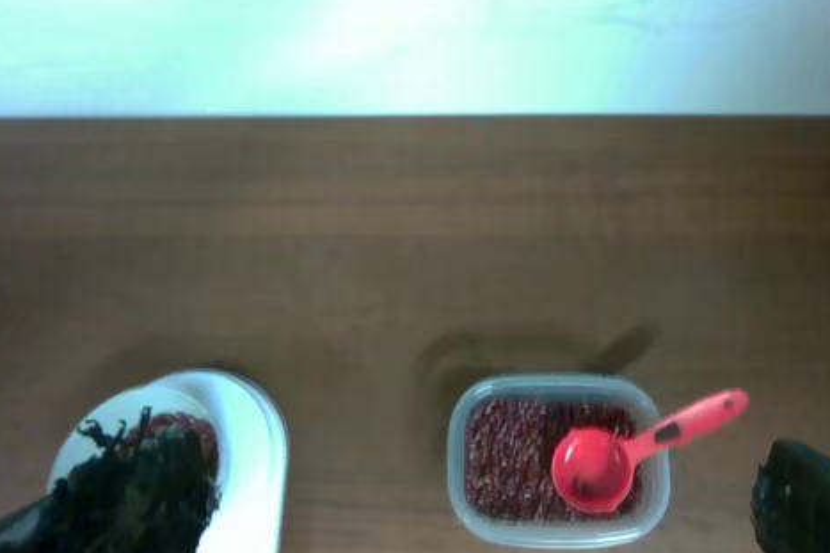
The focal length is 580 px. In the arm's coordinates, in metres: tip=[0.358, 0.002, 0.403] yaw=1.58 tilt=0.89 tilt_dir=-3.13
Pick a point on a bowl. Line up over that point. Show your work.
Bowl: pixel (583, 388)
Going straight down, the gripper lands at: (488, 518)
Error right in the image ~ 0.074 m
Error up in the image ~ 0.093 m
Image right, in the arm's axes = (cos(yaw), sin(yaw)) = (cos(1.58), sin(1.58)) = (-0.009, 1.000)
Image up, in the arm's axes = (-sin(yaw), cos(yaw)) = (-1.000, -0.009)
Move = error right * image right + error up * image up = 0.074 * (-0.009, 1.000) + 0.093 * (-1.000, -0.009) = (-0.094, 0.073) m
Target = tip + move = (0.358, 0.002) + (-0.094, 0.073) = (0.264, 0.075) m
Length of the move = sqrt((-0.094)**2 + 0.073**2) = 0.119 m
Lined up to begin with (within 0.02 m)? 0.119 >= 0.02, so no
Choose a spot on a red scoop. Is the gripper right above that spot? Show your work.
Red scoop: pixel (598, 457)
Going straight down, the gripper lands at: (488, 518)
Error right in the image ~ 0.083 m
Error up in the image ~ 0.043 m
Image right, in the arm's axes = (cos(yaw), sin(yaw)) = (cos(1.58), sin(1.58)) = (-0.009, 1.000)
Image up, in the arm's axes = (-sin(yaw), cos(yaw)) = (-1.000, -0.009)
Move = error right * image right + error up * image up = 0.083 * (-0.009, 1.000) + 0.043 * (-1.000, -0.009) = (-0.044, 0.083) m
Target = tip + move = (0.358, 0.002) + (-0.044, 0.083) = (0.314, 0.085) m
Length of the move = sqrt((-0.044)**2 + 0.083**2) = 0.094 m
Lined up (within 0.02 m)? 0.094 >= 0.02, so no
